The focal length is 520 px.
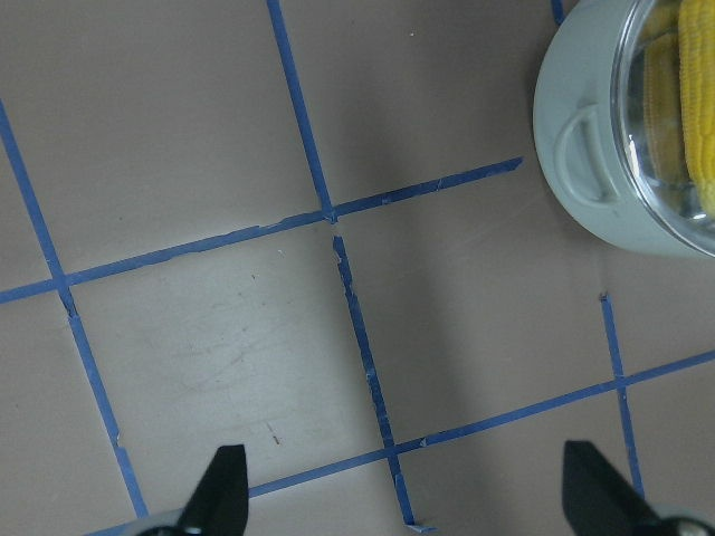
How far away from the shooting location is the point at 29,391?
1.490 feet

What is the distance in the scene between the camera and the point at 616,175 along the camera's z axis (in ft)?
1.162

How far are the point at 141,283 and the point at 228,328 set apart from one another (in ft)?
0.277

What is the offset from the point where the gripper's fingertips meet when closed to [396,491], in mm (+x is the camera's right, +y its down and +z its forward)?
(22, 160, 348)

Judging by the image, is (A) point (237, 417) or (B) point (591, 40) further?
(A) point (237, 417)

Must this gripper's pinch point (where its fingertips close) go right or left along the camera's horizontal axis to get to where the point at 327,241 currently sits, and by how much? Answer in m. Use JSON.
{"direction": "left", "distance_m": 0.042}

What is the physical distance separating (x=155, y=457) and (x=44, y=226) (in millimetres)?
227

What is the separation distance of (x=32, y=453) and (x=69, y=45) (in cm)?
35.5

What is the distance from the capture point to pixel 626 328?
510 millimetres

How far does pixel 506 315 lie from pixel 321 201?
0.206 meters

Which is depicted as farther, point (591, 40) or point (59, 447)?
point (59, 447)

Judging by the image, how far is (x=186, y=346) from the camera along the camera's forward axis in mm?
464

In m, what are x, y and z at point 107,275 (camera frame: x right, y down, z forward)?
(-0.218, 0.004, 0.447)

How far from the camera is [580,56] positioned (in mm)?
374

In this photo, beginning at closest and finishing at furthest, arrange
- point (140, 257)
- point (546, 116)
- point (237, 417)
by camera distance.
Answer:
1. point (546, 116)
2. point (140, 257)
3. point (237, 417)

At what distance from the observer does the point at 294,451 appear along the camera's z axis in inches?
19.30

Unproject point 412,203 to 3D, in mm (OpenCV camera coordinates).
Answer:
(47, -60, 467)

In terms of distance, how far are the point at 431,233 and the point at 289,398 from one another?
20.1cm

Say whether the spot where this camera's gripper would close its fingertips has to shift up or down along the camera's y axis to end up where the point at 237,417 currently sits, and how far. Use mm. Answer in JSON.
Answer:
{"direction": "down", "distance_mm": 79}

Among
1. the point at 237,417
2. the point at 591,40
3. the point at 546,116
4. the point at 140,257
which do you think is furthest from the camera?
the point at 237,417

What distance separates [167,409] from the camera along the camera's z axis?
1.543 ft

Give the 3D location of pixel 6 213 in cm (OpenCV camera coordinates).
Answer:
(-29.6, -4.7, 43.1)

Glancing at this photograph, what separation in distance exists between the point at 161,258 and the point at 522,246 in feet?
1.071

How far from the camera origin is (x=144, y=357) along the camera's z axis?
0.461 m

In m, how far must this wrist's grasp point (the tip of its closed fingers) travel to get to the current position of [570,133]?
0.295

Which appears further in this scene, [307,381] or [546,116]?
[307,381]

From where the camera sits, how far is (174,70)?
1.406 ft
